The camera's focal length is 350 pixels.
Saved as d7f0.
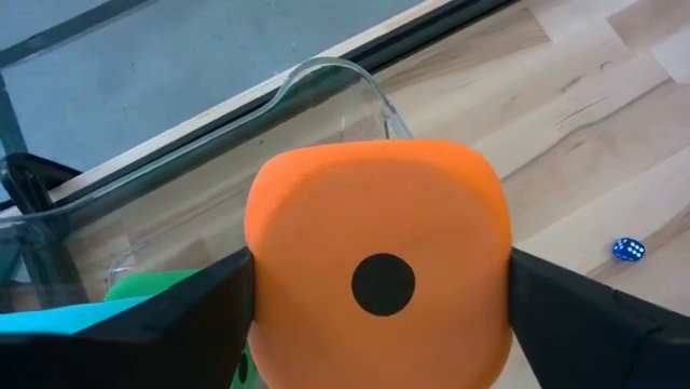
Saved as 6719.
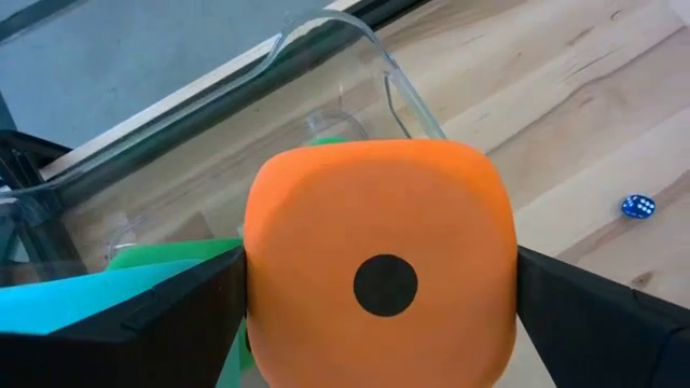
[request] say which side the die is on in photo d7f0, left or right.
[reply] Right.
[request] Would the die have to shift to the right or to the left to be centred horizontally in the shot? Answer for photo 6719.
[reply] Left.
